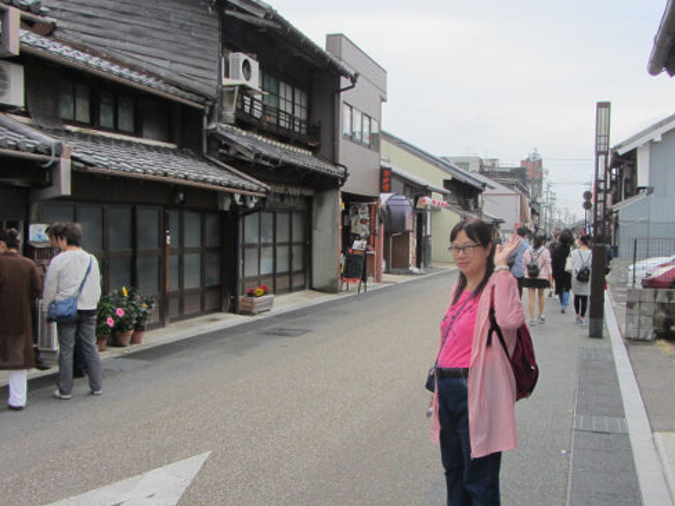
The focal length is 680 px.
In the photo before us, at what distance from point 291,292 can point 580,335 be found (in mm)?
9626

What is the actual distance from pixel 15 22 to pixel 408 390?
6.74m

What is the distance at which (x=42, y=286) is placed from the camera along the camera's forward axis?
780 centimetres

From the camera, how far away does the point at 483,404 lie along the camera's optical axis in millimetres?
3413

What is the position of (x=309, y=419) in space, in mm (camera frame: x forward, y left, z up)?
(6654, 280, -1649)

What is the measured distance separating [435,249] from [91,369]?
117 ft

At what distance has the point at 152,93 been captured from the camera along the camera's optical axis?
12639mm

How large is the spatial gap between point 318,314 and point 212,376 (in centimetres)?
688

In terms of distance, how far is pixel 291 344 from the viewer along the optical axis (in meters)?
11.2

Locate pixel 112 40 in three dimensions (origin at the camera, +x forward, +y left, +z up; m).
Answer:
(13.81, 4.47, 4.22)

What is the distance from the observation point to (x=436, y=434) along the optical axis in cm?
381

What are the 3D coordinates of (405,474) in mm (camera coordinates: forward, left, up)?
(5142, -527, -1708)

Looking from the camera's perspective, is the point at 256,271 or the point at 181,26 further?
the point at 256,271

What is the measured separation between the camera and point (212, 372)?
8994 millimetres

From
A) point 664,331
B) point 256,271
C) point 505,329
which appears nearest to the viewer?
point 505,329

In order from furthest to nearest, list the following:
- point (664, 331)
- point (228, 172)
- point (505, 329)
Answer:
1. point (228, 172)
2. point (664, 331)
3. point (505, 329)

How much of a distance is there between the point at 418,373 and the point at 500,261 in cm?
557

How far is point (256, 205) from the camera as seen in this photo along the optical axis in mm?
15364

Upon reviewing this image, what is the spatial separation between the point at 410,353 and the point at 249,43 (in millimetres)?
10268

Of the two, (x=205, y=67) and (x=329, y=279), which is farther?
(x=329, y=279)

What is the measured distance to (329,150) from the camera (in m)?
21.1

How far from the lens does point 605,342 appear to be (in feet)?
37.9

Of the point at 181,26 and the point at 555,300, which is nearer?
the point at 181,26
